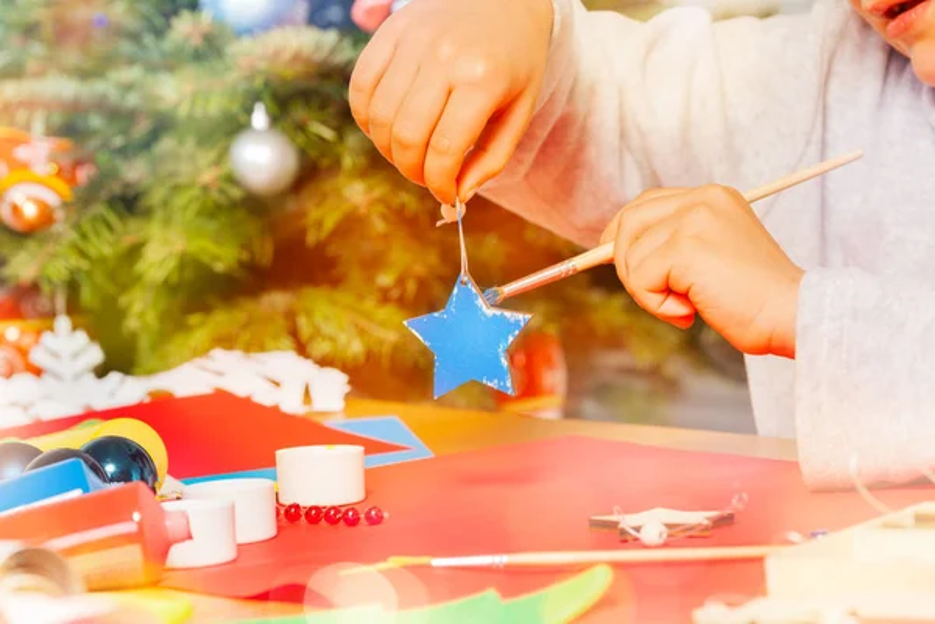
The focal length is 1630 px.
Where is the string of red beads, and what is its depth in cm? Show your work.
Location: (329, 515)
Edge pixels: (276, 512), (385, 517)
Apparent span = sqrt((385 - 276)**2 + (517 - 512)**2) = 109 px
Real span ~ 4.6 cm
Depth = focal length * real span / apparent span = 1630 * 4.6 / 109 = 68.8 cm
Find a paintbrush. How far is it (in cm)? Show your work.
Location: (585, 559)
Edge pixels: (348, 571), (784, 546)
Apparent span = sqrt((784 - 348)**2 + (571 - 546)**2) = 437 px
Real span ~ 16.3 cm
Depth = focal length * real span / apparent span = 1630 * 16.3 / 437 = 60.8 cm
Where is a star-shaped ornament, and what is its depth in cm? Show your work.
Location: (469, 339)
Edge pixels: (455, 283), (494, 389)
Apparent span = sqrt((494 - 455)**2 + (389 - 283)**2) = 113 px
Real span ~ 5.0 cm
Depth = focal length * real span / apparent span = 1630 * 5.0 / 113 = 72.1 cm
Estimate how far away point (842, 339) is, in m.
0.662
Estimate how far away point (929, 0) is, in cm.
75.0
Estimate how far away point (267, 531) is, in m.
0.664
